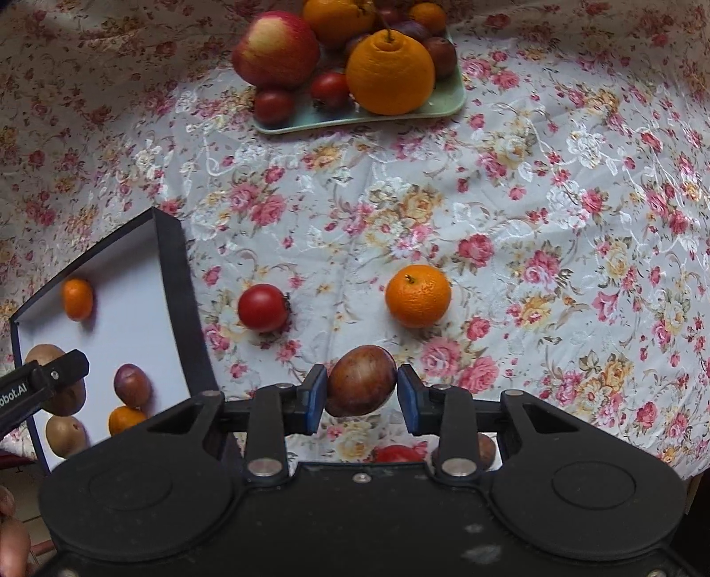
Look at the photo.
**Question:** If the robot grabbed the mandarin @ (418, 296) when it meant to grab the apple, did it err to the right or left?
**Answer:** right

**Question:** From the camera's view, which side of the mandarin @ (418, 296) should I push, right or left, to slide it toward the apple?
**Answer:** right

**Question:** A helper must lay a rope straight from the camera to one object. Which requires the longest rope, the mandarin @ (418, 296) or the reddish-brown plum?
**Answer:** the mandarin

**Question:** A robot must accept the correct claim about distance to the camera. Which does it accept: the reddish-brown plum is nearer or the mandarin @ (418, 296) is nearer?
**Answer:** the reddish-brown plum is nearer

